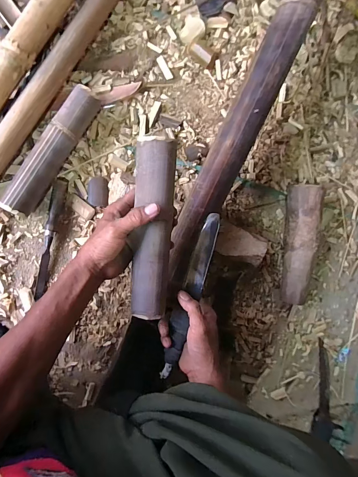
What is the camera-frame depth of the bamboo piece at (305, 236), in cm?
63.6
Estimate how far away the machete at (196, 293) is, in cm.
49.4
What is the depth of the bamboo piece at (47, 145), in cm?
55.5
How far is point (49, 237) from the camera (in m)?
0.570
